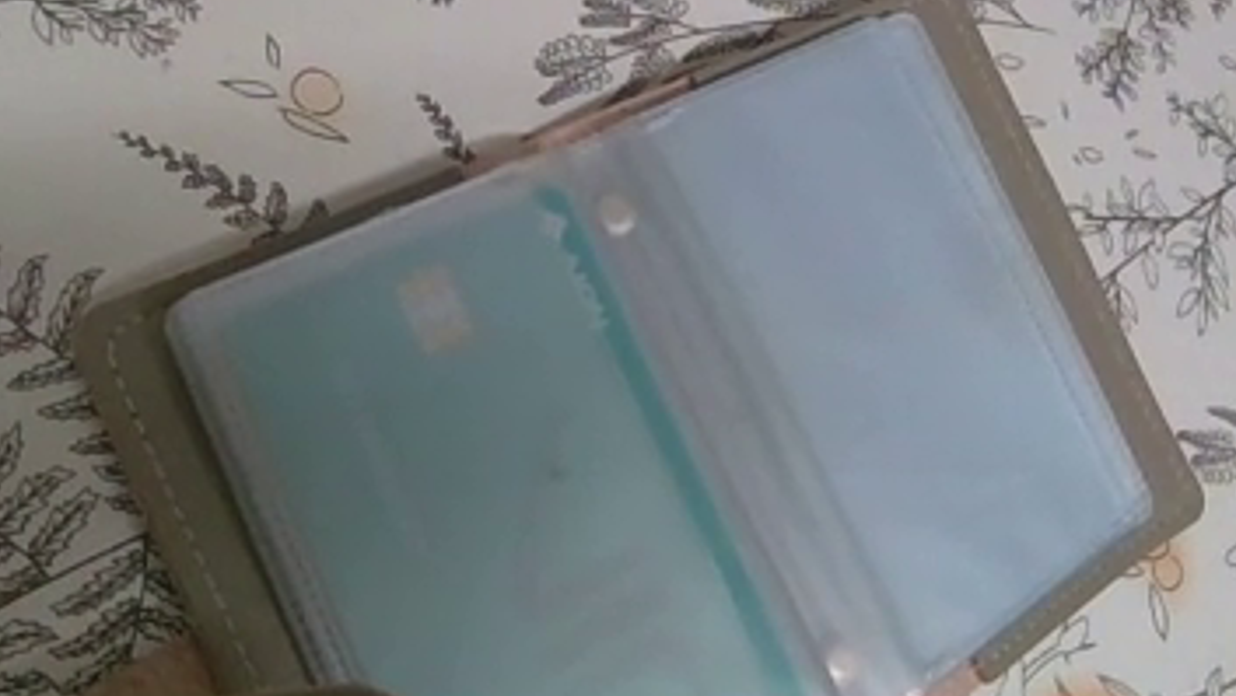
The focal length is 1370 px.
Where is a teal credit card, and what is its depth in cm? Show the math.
Location: (495, 536)
Edge pixels: (315, 661), (700, 486)
Span in the image = √((700 − 315)² + (661 − 486)²) = 423 px
Real span ≈ 5.7 cm
Distance = focal length × real span / span in the image = 1370 × 5.7 / 423 = 18.5 cm
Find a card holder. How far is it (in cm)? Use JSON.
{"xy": [667, 449], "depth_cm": 18.9}
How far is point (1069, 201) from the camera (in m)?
0.250
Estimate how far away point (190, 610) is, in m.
0.164
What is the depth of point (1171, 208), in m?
0.261
